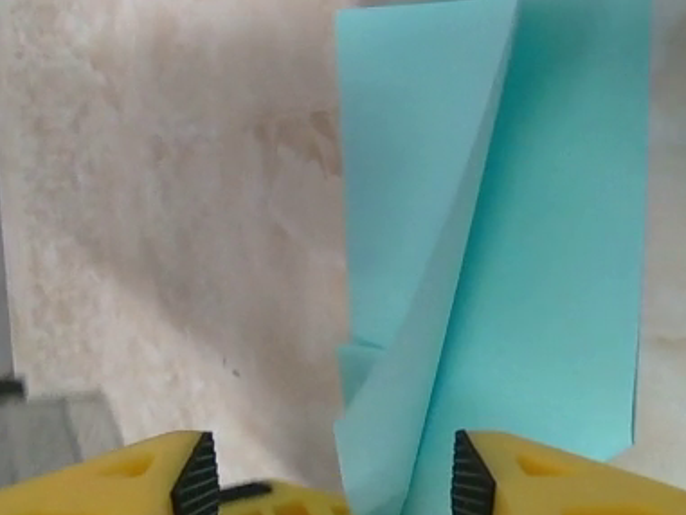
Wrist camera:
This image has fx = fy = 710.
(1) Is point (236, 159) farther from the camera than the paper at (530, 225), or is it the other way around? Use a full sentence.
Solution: Checking point (236, 159) against the paper at (530, 225), the farther from the camera turns out to be point (236, 159).
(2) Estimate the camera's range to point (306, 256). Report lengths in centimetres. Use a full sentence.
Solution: The estimated depth of point (306, 256) from the camera is 24.0 cm.
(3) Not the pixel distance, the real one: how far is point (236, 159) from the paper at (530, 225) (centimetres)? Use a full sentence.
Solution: From point (236, 159) to the paper at (530, 225) it is 13.8 cm.
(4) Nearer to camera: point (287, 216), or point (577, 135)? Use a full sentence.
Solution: Checking point (287, 216) against point (577, 135), the one with less depth is point (577, 135).
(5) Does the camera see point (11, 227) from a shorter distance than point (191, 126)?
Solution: no
